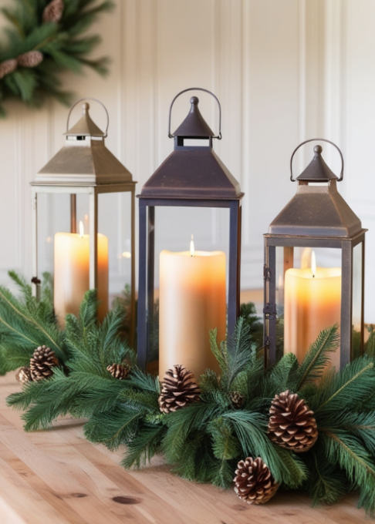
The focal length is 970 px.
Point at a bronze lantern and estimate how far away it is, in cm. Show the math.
Pixel: (186, 192)
Endpoints: (153, 370), (204, 90)
Apparent size = sqrt((204 - 153)^2 + (370 - 90)^2) = 285 px
Physical size ≈ 37.8 cm
Distance = focal length * physical size / apparent size = 970 * 37.8 / 285 = 128.7 cm
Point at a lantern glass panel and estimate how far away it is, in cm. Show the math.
Pixel: (180, 241)
Endpoints: (157, 372), (197, 207)
Apparent size = sqrt((197 - 157)^2 + (372 - 207)^2) = 170 px
Physical size ≈ 23.0 cm
Distance = focal length * physical size / apparent size = 970 * 23.0 / 170 = 131.2 cm
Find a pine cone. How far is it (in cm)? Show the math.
Pixel: (292, 423)
Endpoints: (280, 393), (304, 451)
Apparent size = sqrt((304 - 280)^2 + (451 - 393)^2) = 63 px
Physical size ≈ 7.3 cm
Distance = focal length * physical size / apparent size = 970 * 7.3 / 63 = 112.4 cm
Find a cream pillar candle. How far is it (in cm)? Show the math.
Pixel: (190, 308)
Endpoints: (187, 367), (193, 248)
Apparent size = sqrt((193 - 187)^2 + (367 - 248)^2) = 119 px
Physical size ≈ 15.9 cm
Distance = focal length * physical size / apparent size = 970 * 15.9 / 119 = 129.6 cm
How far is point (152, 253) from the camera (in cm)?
133.3
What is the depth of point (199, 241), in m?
1.316
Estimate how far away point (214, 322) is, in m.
1.309
